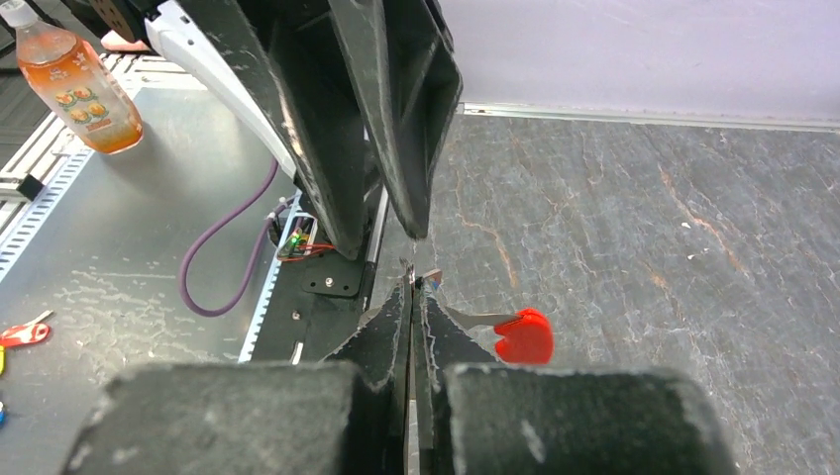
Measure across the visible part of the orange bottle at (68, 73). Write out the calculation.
Real size ~ 8.6 cm
Endpoints: (39, 95), (95, 53)
Size in the image = sqrt((95 - 39)**2 + (95 - 53)**2) = 70 px
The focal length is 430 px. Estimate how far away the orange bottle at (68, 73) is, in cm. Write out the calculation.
Depth = focal length * real size / size in the image = 430 * 8.6 / 70 = 52.8 cm
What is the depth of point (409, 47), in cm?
16.4
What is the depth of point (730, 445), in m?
0.403
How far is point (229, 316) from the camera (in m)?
0.493
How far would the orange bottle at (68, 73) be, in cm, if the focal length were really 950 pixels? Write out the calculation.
Depth = focal length * real size / size in the image = 950 * 8.6 / 70 = 116.7 cm
